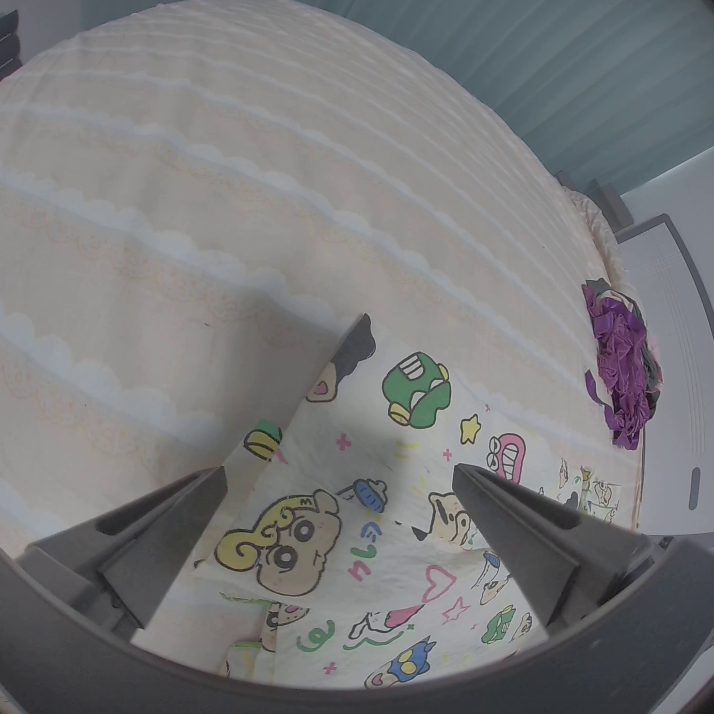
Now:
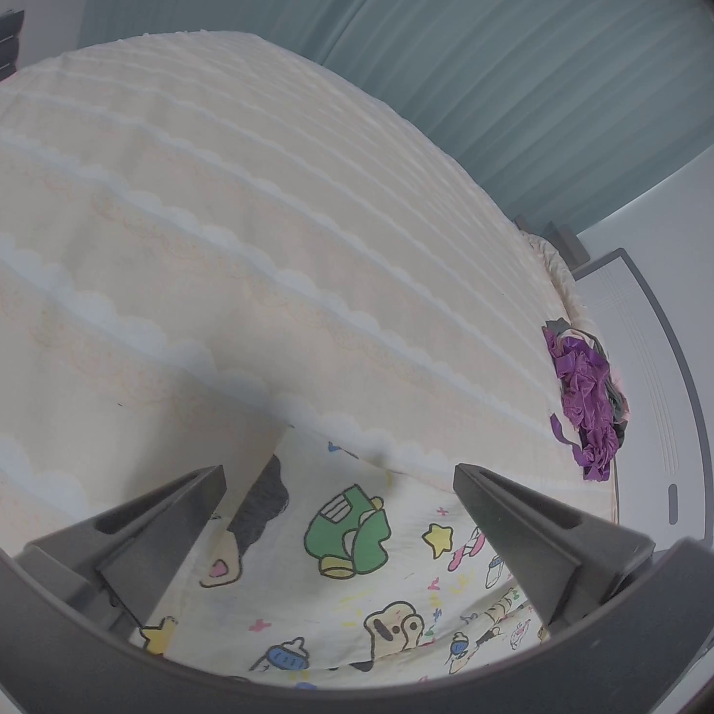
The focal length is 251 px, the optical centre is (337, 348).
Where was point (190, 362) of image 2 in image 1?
[267, 288]
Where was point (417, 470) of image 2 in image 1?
[462, 397]
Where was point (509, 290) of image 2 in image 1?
[549, 244]
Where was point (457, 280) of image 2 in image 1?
[499, 229]
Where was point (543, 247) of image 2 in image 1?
[586, 205]
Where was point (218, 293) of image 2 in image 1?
[286, 230]
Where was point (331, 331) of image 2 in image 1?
[386, 266]
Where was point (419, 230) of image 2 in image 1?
[460, 178]
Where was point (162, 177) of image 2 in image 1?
[217, 131]
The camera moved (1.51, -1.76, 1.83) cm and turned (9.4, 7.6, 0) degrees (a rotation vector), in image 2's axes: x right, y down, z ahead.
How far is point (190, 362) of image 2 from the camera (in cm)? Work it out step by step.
Same point in image 1: (267, 288)
Lens distortion: too large to triangulate
Depth by eye ≈ 10.9 cm
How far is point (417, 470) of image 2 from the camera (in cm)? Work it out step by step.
Same point in image 1: (462, 397)
Lens distortion: too large to triangulate
Depth by eye ≈ 15.3 cm
